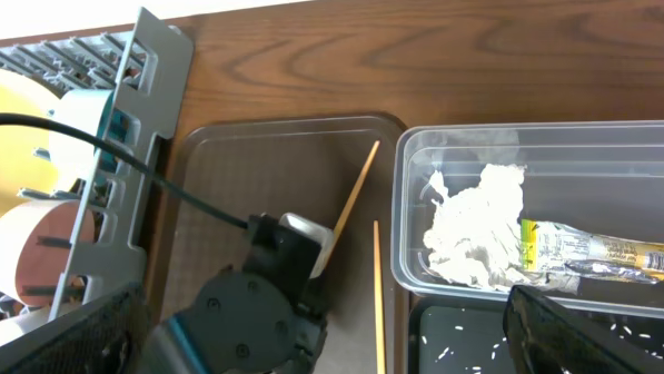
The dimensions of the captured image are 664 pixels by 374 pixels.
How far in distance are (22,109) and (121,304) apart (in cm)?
50.9

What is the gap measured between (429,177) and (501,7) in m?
0.231

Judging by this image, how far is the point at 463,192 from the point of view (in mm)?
351

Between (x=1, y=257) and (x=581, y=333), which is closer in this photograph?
(x=581, y=333)

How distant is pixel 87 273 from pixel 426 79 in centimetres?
42.9

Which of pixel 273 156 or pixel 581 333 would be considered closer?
pixel 581 333

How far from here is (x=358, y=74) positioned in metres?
0.447

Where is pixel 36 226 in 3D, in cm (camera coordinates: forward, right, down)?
(34.6, -29.3, 3.9)

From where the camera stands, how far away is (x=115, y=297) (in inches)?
3.19

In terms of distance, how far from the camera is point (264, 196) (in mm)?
428

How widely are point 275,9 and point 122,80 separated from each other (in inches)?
9.10

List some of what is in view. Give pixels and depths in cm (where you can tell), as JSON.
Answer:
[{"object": "green-and-yellow wrapper", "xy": [592, 252], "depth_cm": 30.7}, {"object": "clear container", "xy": [625, 146]}]

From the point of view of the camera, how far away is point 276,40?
0.494 meters

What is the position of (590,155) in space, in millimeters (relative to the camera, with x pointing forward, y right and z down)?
(342, 241, -30)

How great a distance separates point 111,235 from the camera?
402 millimetres

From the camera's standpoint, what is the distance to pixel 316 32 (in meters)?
0.480

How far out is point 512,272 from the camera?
326 millimetres

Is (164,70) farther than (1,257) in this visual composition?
Yes
